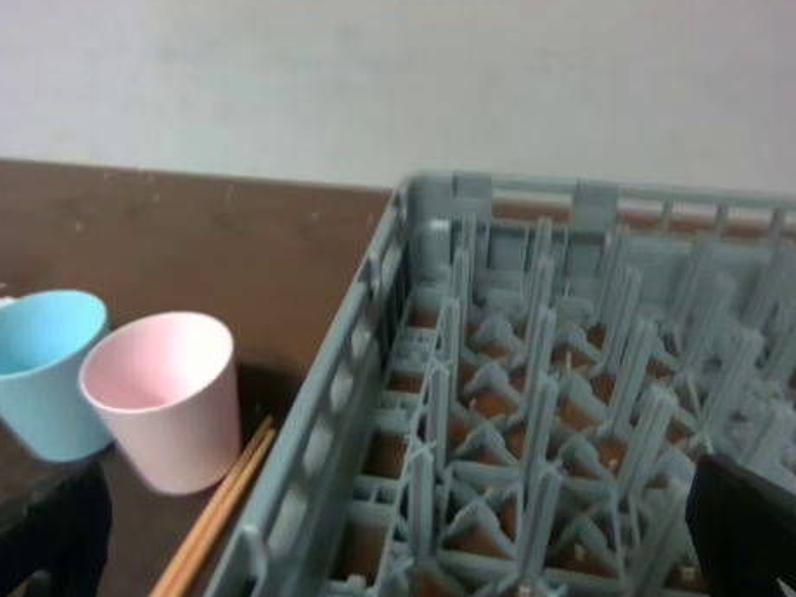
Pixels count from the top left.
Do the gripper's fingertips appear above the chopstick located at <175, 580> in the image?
Yes.
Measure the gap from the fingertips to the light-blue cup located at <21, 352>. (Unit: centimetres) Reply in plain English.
Distance from the claw tips to the light-blue cup located at <21, 352> is estimated at 33.0 centimetres.
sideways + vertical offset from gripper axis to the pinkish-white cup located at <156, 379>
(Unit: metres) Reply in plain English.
In the gripper's frame, pointing the fingers straight at the pinkish-white cup located at <156, 379> calls for a shift of 0.146 metres left and 0.108 metres down.
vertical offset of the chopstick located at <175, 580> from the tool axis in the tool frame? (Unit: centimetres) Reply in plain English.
For the arm to point straight at the chopstick located at <175, 580>, its up/down shift in the gripper's frame is 17.3 centimetres down.
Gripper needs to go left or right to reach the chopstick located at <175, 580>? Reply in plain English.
Horizontally, the chopstick located at <175, 580> is offset from the gripper to the left.
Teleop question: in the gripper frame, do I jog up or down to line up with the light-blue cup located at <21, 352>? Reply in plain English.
In the gripper's own frame, pointing straight at the light-blue cup located at <21, 352> requires the gripper to move down.
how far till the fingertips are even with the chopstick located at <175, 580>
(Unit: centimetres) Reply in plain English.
The along-axis distance from the fingertips to the chopstick located at <175, 580> works out to 12.3 centimetres.
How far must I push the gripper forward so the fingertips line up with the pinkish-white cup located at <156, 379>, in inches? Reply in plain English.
The forward offset of the pinkish-white cup located at <156, 379> from the gripper's fingertips along the gripper's axis is 8.1 inches.
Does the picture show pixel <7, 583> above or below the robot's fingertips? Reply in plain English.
In the picture, pixel <7, 583> is below the robot's fingertips.
